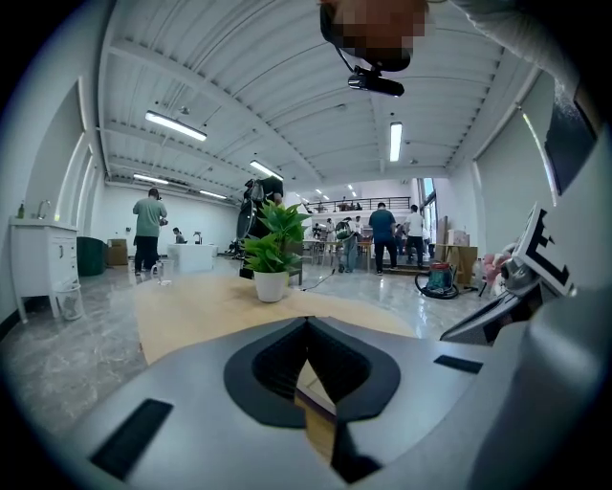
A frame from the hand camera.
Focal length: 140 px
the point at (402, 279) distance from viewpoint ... 257 cm
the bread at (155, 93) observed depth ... Not in view
